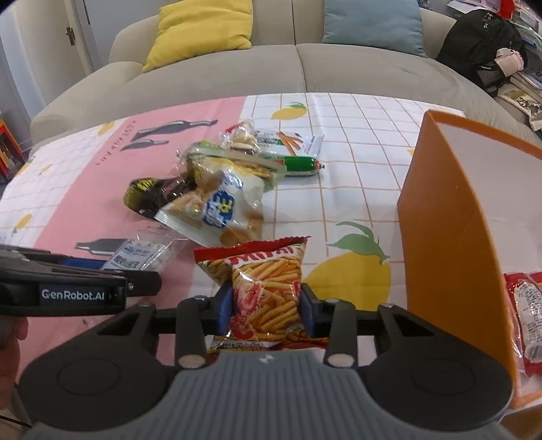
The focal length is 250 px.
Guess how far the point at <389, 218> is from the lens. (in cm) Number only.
24.2
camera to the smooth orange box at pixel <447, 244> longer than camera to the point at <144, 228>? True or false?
false
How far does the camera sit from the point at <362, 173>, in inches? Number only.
11.3
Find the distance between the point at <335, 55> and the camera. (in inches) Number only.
25.8
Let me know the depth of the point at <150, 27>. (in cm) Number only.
85.2
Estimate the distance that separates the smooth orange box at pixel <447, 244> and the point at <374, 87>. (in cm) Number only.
50.3
